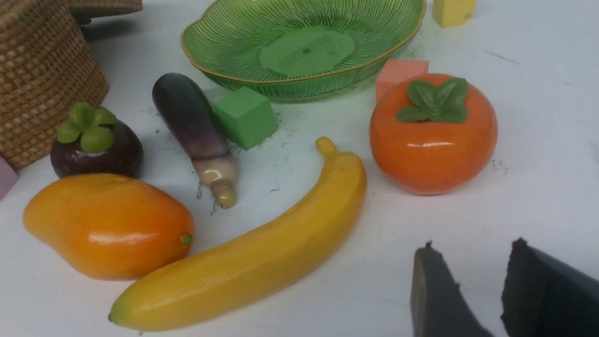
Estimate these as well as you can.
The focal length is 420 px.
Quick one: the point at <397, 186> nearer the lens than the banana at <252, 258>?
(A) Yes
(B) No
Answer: B
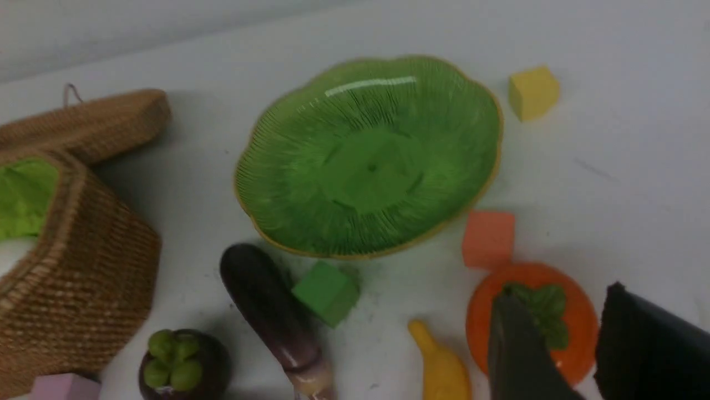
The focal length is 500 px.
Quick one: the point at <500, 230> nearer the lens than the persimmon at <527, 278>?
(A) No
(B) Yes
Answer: A
